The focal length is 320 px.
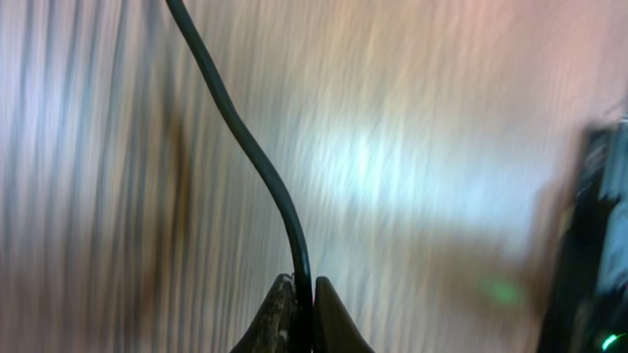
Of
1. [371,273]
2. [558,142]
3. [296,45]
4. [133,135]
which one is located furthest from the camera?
[558,142]

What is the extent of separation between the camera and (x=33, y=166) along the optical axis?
0.312 ft

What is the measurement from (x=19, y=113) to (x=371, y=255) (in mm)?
145

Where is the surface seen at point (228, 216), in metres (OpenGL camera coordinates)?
(-0.032, -0.016, -0.124)

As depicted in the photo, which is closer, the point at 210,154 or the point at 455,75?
the point at 210,154

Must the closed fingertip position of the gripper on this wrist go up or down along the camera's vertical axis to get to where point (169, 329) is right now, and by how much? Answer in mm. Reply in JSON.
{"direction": "down", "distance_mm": 24}

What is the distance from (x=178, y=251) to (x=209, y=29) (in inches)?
3.19

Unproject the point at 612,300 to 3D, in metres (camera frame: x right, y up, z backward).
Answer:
(0.208, -0.087, -0.218)

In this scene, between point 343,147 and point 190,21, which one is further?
point 343,147

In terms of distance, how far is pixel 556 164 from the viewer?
0.722ft

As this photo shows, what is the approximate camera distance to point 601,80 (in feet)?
0.75

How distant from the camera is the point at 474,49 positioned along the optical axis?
0.555 ft

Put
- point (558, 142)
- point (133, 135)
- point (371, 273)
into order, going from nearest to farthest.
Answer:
point (133, 135)
point (371, 273)
point (558, 142)

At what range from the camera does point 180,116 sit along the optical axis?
0.11m

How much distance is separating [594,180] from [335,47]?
0.751 feet

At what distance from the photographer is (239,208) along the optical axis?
12.6 centimetres

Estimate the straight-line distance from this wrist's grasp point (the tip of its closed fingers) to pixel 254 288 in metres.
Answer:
0.05

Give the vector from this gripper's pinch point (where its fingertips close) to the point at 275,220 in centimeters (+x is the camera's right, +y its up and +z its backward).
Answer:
(-1.5, 1.6, -3.8)

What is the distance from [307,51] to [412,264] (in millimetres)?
122

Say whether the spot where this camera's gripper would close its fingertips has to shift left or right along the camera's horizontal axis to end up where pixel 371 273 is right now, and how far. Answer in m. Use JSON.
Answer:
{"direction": "right", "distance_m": 0.030}

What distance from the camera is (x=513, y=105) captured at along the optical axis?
191 millimetres

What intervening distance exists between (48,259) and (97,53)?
67mm

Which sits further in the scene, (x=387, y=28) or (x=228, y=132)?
(x=387, y=28)

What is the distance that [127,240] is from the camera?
110 millimetres

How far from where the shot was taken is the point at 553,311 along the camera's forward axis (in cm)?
23.1

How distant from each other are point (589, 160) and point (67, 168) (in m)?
0.32

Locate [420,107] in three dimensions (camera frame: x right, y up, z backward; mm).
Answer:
(55, 34, -159)
